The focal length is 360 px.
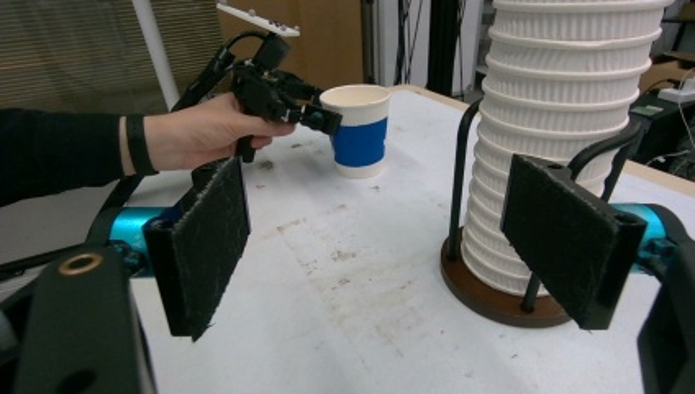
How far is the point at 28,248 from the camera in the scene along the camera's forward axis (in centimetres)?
142.6

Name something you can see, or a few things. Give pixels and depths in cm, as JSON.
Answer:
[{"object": "cup", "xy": [358, 133], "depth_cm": 39.2}]

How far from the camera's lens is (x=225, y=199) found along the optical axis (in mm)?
92

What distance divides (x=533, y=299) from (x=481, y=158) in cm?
9.7

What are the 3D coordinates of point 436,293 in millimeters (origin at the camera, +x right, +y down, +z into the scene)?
(67, 72, 266)

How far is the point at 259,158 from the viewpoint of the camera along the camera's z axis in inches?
19.23

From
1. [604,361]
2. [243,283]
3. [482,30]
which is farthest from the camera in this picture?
[482,30]

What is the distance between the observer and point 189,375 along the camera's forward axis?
22.2 cm

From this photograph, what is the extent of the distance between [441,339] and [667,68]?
2.737 metres

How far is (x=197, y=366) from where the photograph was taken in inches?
8.93

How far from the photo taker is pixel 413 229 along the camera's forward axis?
0.334 meters

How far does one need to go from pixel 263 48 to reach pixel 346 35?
1.725 m

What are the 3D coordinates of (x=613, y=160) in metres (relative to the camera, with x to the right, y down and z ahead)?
(0.160, -0.022, 0.213)

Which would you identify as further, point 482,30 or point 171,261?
point 482,30

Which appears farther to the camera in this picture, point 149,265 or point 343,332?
point 343,332

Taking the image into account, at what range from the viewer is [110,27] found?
6.781 feet

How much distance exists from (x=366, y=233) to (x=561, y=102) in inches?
7.80

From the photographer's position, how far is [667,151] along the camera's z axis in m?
1.413
